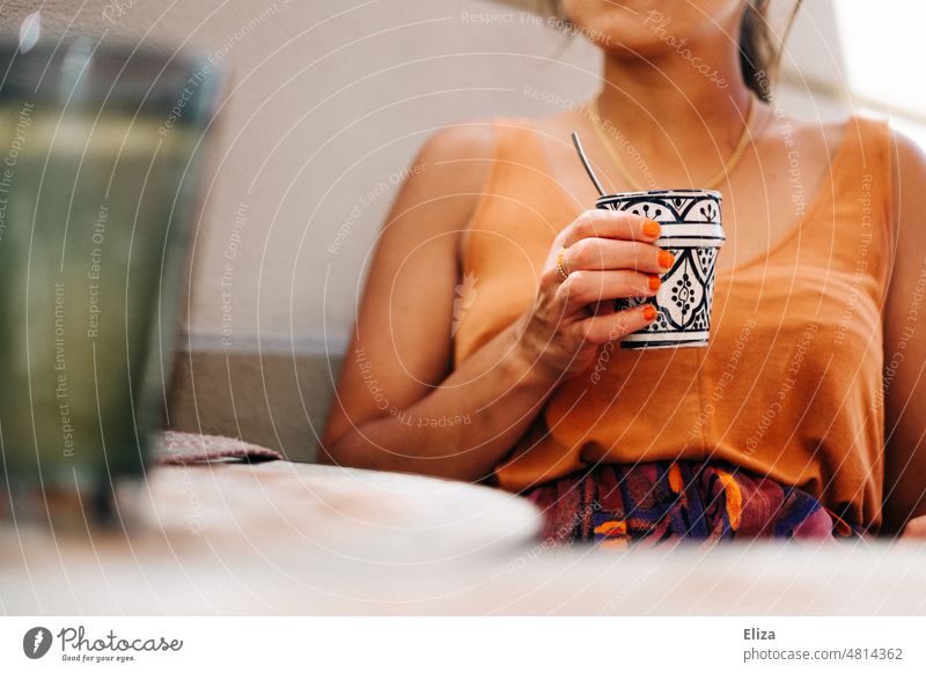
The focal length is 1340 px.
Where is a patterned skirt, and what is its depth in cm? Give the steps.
Position in the image: (678, 507)
Endpoints: (528, 497), (861, 527)
Span in the image = √((861 - 528)² + (527 - 497)²) = 334 px
Physical span ≈ 25.6 cm
Distance = focal length · physical span / span in the image = 1340 · 25.6 / 334 = 102.7 cm
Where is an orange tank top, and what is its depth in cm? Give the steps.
Position in the image: (752, 356)
Endpoints: (471, 301), (881, 363)
Span in the image = √((881 - 471)² + (363 - 301)²) = 415 px
Physical span ≈ 32.1 cm
Distance = focal length · physical span / span in the image = 1340 · 32.1 / 415 = 103.6 cm
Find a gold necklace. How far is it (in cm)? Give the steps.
Position in the image: (636, 184)
Endpoints: (601, 143), (744, 152)
Span in the image = √((744 - 601)² + (152 - 143)²) = 143 px
Physical span ≈ 11.4 cm
Distance = focal length · physical span / span in the image = 1340 · 11.4 / 143 = 106.8 cm
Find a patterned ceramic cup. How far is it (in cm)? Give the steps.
Position in the image: (688, 268)
Endpoints: (676, 346), (677, 190)
Span in the image = √((677 - 676)² + (346 - 190)²) = 156 px
Physical span ≈ 11.0 cm
Distance = focal length · physical span / span in the image = 1340 · 11.0 / 156 = 94.5 cm
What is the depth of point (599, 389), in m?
1.028
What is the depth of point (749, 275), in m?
1.035
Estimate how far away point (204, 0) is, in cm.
101.5
